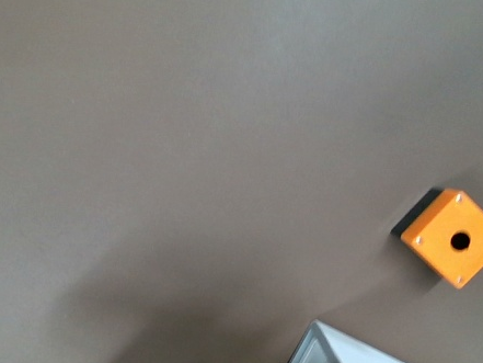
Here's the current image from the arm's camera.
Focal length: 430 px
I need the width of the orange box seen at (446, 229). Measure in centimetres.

roughly 10 centimetres

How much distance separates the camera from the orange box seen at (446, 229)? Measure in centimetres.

roughly 43 centimetres

